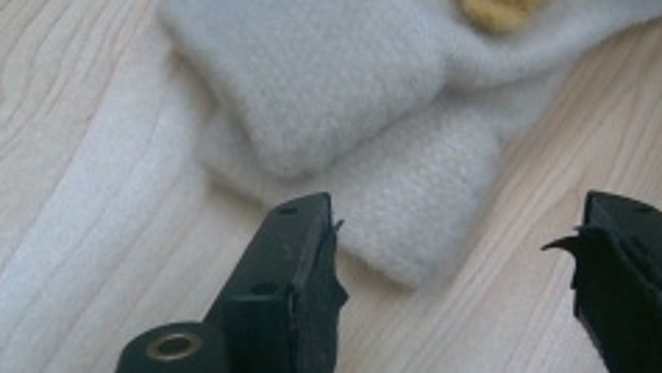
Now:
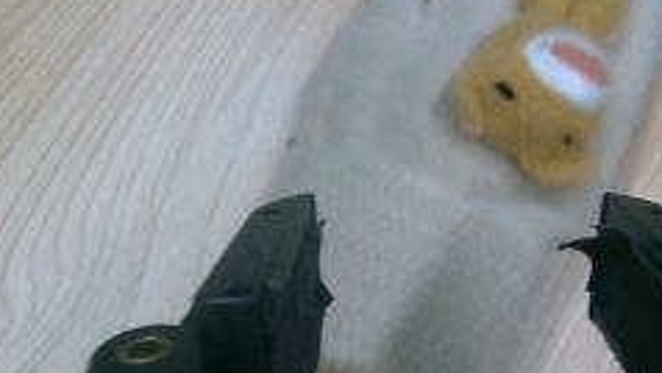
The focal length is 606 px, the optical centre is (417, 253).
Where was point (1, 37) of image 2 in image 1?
out of view
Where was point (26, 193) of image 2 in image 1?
out of view
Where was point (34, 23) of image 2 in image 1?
out of view
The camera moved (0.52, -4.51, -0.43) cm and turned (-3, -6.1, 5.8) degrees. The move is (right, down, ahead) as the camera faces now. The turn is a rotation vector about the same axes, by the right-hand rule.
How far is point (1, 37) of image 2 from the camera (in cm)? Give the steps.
In image 1: out of view, so can't triangulate
Depth ≈ 19.5 cm
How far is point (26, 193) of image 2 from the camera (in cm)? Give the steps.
In image 1: out of view, so can't triangulate
Depth ≈ 18.2 cm
